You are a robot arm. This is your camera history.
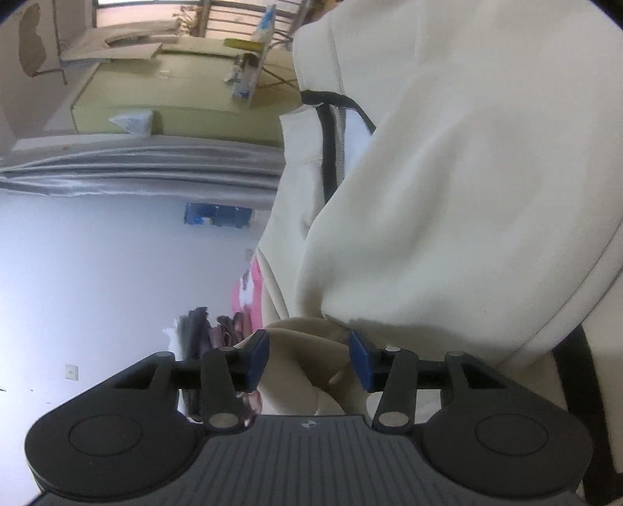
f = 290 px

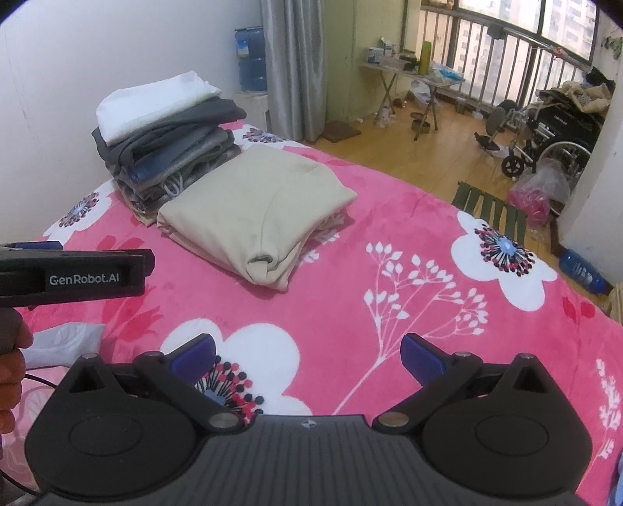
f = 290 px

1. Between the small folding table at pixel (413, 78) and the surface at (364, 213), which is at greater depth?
the small folding table at pixel (413, 78)
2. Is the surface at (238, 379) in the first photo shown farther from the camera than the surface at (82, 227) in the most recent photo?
no
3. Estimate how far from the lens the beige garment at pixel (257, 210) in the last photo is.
0.39 meters
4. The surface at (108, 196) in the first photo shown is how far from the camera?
1.33 meters
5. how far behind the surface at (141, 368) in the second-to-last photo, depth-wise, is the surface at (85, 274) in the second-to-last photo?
1.12 meters
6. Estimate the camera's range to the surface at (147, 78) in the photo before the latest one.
1.32 meters
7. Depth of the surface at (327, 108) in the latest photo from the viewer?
1.57 meters
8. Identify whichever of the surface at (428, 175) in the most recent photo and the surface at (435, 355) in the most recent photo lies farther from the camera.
the surface at (428, 175) in the most recent photo
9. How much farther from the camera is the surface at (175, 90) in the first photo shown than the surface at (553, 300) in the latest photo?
1.02 meters
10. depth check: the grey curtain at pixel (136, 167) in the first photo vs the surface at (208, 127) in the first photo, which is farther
the surface at (208, 127) in the first photo
